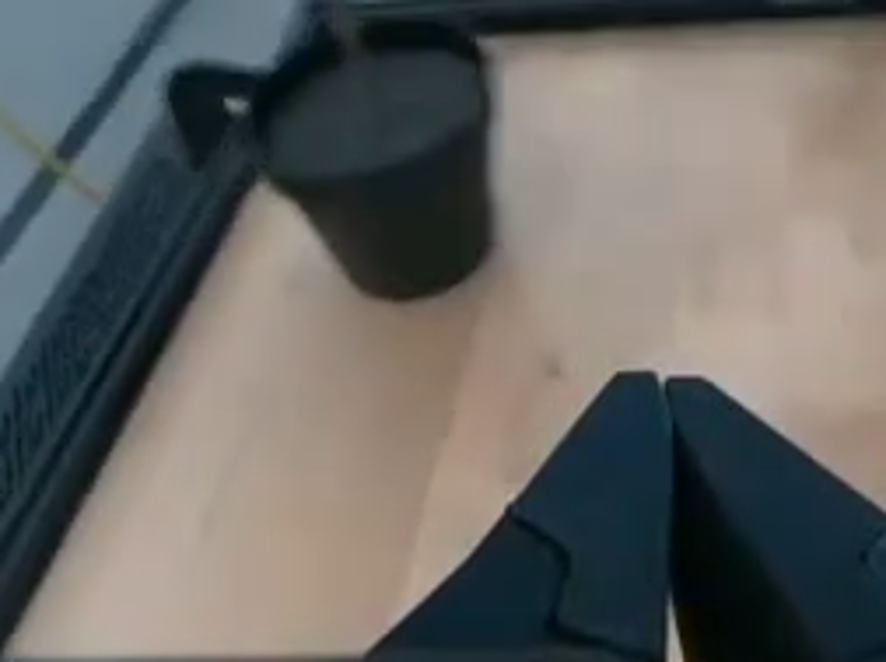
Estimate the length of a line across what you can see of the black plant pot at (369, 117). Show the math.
Actual size: about 12.8 cm
Opposite edges: (318, 40), (373, 294)
Size in the image = sqrt((373 - 318)^2 + (294 - 40)^2) = 260 px
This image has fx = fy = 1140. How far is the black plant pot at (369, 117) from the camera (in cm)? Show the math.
Depth = focal length * actual size / size in the image = 1140 * 12.8 / 260 = 56.1 cm
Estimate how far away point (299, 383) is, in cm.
53.0
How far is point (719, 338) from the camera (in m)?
0.51
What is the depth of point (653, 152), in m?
0.61
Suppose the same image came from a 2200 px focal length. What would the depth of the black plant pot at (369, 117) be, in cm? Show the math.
Depth = focal length * actual size / size in the image = 2200 * 12.8 / 260 = 108.3 cm
